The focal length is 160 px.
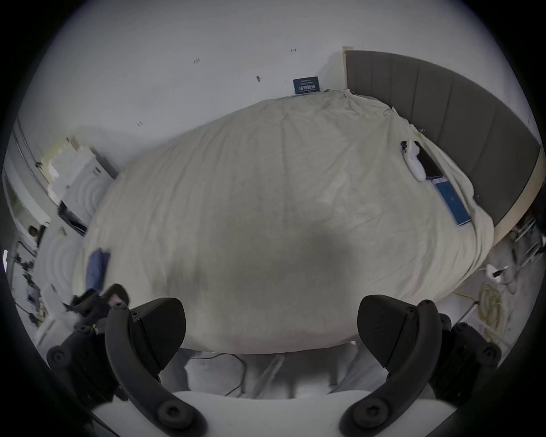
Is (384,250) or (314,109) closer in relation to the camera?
(384,250)

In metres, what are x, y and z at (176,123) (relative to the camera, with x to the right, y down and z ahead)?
(-0.736, -0.724, 0.946)

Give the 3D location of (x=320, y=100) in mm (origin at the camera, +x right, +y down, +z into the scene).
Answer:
(252, -630, 688)

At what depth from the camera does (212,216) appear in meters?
0.39

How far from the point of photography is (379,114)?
0.49 m

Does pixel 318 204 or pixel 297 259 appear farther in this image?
pixel 318 204

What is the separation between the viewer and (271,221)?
13.51 inches

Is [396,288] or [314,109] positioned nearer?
[396,288]

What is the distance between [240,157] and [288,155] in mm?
164

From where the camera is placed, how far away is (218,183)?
1.486 feet

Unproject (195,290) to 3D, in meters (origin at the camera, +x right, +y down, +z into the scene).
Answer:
(-0.159, 0.147, 0.287)

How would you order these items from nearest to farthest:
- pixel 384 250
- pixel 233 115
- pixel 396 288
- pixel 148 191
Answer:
pixel 396 288, pixel 384 250, pixel 148 191, pixel 233 115

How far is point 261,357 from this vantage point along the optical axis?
20.9 centimetres

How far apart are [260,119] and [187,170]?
419 mm

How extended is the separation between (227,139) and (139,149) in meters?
1.09

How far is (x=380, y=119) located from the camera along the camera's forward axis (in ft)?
1.53

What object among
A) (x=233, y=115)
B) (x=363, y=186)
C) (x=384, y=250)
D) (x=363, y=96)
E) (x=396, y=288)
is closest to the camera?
(x=396, y=288)

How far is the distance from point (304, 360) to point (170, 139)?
1.49 m

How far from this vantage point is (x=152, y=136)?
96.5 cm

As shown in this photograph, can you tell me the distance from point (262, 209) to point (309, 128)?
1.251 ft

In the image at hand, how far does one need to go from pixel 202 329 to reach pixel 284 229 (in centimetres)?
25.9

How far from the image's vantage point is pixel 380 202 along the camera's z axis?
0.30 metres

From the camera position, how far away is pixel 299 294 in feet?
0.83
